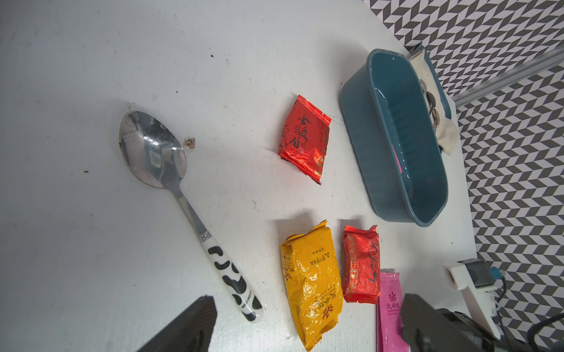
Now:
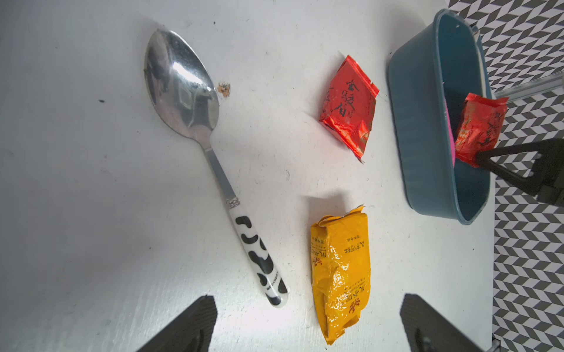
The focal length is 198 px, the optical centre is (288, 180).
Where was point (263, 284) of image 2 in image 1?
[239, 303]
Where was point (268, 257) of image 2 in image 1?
[240, 279]
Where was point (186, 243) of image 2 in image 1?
[165, 277]
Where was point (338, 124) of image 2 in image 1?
[294, 155]
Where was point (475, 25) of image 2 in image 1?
[418, 44]
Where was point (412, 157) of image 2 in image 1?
[369, 170]
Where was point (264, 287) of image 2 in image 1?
[239, 306]
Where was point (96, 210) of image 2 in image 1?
[86, 260]
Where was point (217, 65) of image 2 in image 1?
[182, 124]
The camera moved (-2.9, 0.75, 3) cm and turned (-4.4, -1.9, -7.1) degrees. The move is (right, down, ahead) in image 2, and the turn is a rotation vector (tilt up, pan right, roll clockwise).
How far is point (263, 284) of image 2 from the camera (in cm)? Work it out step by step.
Match in image 1: (239, 303)
Lens distortion: small, but non-square pixels can throw off triangulation
Depth by eye ≈ 14.6 cm
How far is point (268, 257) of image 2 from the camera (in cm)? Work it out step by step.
Match in image 1: (240, 279)
Lens distortion: small, but non-square pixels can throw off triangulation
Depth by eye ≈ 14.6 cm
